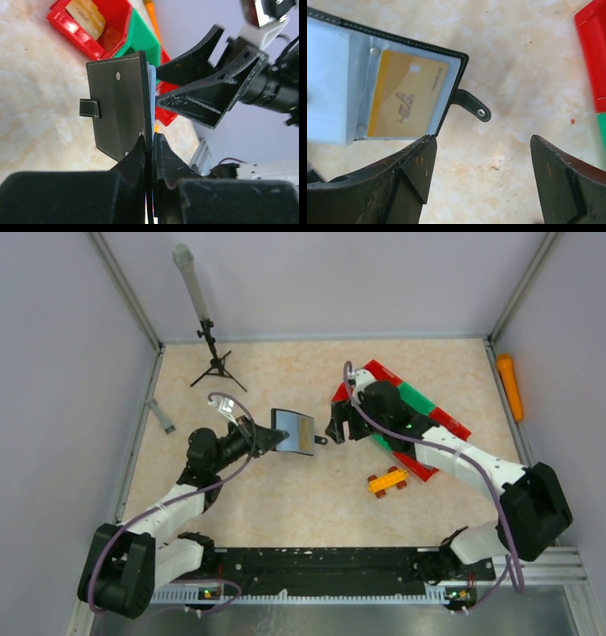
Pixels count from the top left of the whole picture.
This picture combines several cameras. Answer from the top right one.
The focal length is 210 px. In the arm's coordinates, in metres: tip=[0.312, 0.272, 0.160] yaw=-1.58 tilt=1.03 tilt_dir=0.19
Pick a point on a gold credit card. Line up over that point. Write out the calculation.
Gold credit card: at (406, 95)
Going straight down, the gripper lands at: (515, 139)
Error right in the picture ≈ -0.069 m
Error up in the picture ≈ 0.036 m
Picture right, in the arm's axes = (cos(yaw), sin(yaw)) = (cos(-1.58), sin(-1.58)) = (-0.009, -1.000)
Picture up, in the arm's axes = (-sin(yaw), cos(yaw)) = (1.000, -0.009)
Move = error right × picture right + error up × picture up = -0.069 × (-0.009, -1.000) + 0.036 × (1.000, -0.009) = (0.037, 0.069) m
Goal = tip + move = (0.312, 0.272) + (0.037, 0.069) = (0.349, 0.341) m
Length of the move = √(0.037² + 0.069²) = 0.078 m
Lined up before the move (within 0.02 m)? 0.078 ≥ 0.02, so no
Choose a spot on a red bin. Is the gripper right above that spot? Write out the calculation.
Red bin: at (599, 67)
Going straight down, the gripper lands at: (515, 139)
Error right in the picture ≈ 0.101 m
Error up in the picture ≈ 0.078 m
Picture right, in the arm's axes = (cos(yaw), sin(yaw)) = (cos(-1.58), sin(-1.58)) = (-0.009, -1.000)
Picture up, in the arm's axes = (-sin(yaw), cos(yaw)) = (1.000, -0.009)
Move = error right × picture right + error up × picture up = 0.101 × (-0.009, -1.000) + 0.078 × (1.000, -0.009) = (0.077, -0.102) m
Goal = tip + move = (0.312, 0.272) + (0.077, -0.102) = (0.389, 0.170) m
Length of the move = √(0.077² + (-0.102)²) = 0.128 m
Lined up (within 0.02 m)? 0.128 ≥ 0.02, so no
